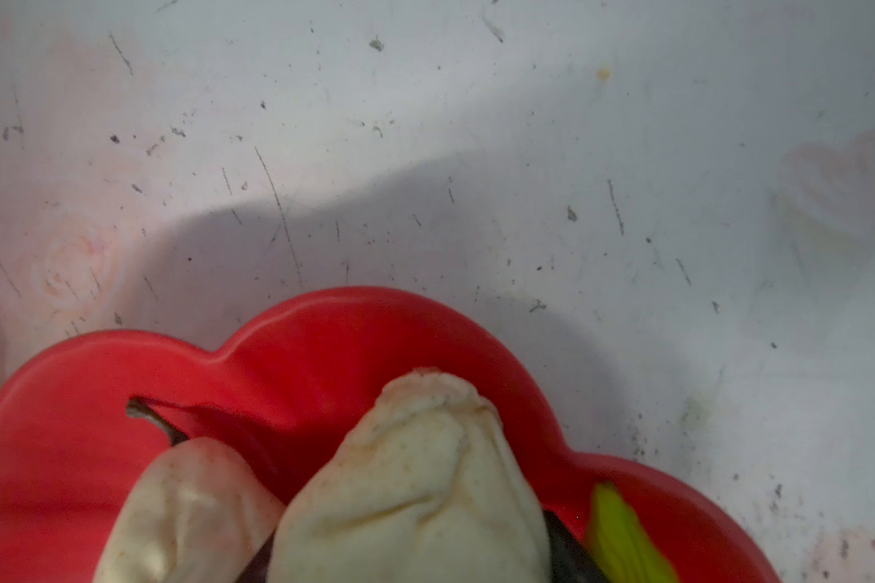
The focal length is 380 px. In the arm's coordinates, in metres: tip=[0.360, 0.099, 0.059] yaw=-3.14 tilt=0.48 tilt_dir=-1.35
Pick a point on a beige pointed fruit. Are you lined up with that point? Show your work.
Beige pointed fruit: pixel (418, 477)
Going straight down, the gripper lands at: (422, 455)
Offset right in the image ≈ 0.004 m
Offset up in the image ≈ 0.022 m (as if seen from straight overhead; perspective puts the point's pixel below the landing spot)
Image right, in the arm's axes = (cos(yaw), sin(yaw)) = (cos(-3.14), sin(-3.14)) = (-1.000, -0.002)
Image up, in the arm's axes = (-sin(yaw), cos(yaw)) = (0.002, -1.000)
Move = offset right × image right + offset up × image up = 0.004 × (-1.000, -0.002) + 0.022 × (0.002, -1.000) = (-0.004, -0.022) m
New position = tip + move = (0.360, 0.099) + (-0.004, -0.022) = (0.356, 0.077) m
Length of the move = √((-0.004)² + (-0.022)²) = 0.022 m
Lined up (within 0.02 m)? 0.022 ≥ 0.02, so no
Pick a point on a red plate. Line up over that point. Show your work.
Red plate: pixel (70, 459)
Going straight down, the gripper lands at: (422, 455)
Offset right in the image ≈ -0.104 m
Offset up in the image ≈ 0.008 m
Image right, in the arm's axes = (cos(yaw), sin(yaw)) = (cos(-3.14), sin(-3.14)) = (-1.000, -0.002)
Image up, in the arm's axes = (-sin(yaw), cos(yaw)) = (0.002, -1.000)
Move = offset right × image right + offset up × image up = -0.104 × (-1.000, -0.002) + 0.008 × (0.002, -1.000) = (0.104, -0.008) m
New position = tip + move = (0.360, 0.099) + (0.104, -0.008) = (0.464, 0.091) m
Length of the move = √(0.104² + (-0.008)²) = 0.104 m
Already lined up (within 0.02 m)? 0.104 ≥ 0.02, so no
